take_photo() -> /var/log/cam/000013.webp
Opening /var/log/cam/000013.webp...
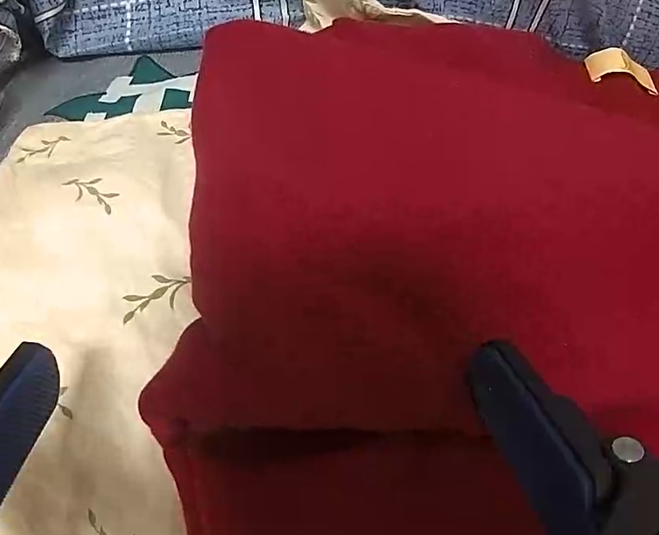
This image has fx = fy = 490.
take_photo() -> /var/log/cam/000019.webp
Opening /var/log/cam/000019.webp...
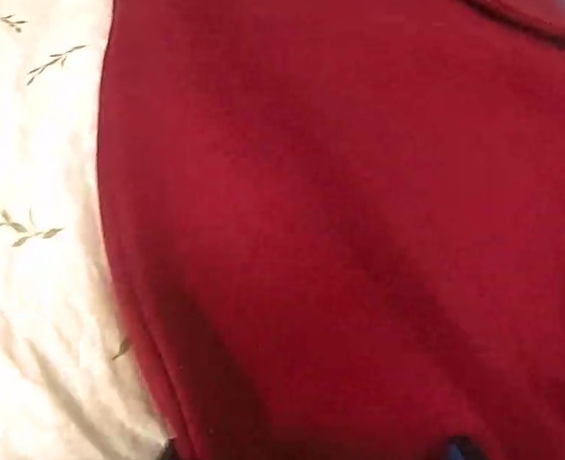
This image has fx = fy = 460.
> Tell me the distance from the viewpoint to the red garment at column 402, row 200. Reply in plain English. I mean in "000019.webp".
Around 14.3 cm.
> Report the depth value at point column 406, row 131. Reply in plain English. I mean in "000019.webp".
Roughly 16.1 cm from the viewpoint.
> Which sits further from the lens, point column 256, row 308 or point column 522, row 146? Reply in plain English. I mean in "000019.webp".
That would be point column 522, row 146.
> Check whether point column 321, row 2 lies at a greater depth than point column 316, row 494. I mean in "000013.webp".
yes
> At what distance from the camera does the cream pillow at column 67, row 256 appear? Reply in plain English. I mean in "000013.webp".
About 14.4 cm from the camera.
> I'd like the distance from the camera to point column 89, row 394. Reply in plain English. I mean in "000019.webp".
10.3 cm from the camera.
